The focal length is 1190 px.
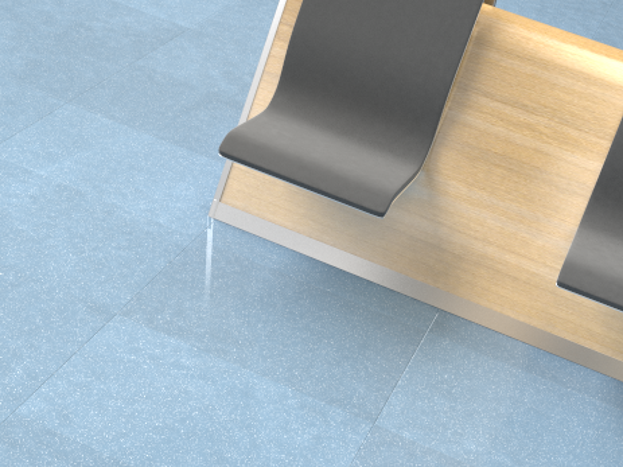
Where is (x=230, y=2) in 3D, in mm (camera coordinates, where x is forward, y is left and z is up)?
(5330, 360, 1030)

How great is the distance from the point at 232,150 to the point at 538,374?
41.8 inches

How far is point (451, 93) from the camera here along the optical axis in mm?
3463

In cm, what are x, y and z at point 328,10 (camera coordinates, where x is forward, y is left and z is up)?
(346, -5, 64)

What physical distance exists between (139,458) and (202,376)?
1.19 feet

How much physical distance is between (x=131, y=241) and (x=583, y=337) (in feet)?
4.37

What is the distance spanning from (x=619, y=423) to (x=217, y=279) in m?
1.18

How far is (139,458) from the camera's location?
269cm

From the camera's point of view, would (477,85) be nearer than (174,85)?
Yes

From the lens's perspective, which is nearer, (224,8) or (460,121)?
(460,121)

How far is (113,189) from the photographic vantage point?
3695 millimetres

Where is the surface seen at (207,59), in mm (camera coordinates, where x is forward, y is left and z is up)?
(4718, 410, 685)

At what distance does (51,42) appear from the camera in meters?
4.53

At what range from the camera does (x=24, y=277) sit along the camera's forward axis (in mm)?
3185

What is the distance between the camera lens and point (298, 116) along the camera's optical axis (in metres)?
3.52

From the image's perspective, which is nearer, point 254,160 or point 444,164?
point 254,160

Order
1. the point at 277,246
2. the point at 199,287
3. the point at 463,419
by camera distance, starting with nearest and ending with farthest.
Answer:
the point at 463,419, the point at 199,287, the point at 277,246

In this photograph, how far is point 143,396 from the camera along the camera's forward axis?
2.88m

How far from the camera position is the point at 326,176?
3195mm

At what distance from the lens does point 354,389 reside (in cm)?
309

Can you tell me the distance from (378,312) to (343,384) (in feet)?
1.26

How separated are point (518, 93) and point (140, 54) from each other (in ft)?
5.77

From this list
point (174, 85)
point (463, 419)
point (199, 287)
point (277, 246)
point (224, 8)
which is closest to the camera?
point (463, 419)
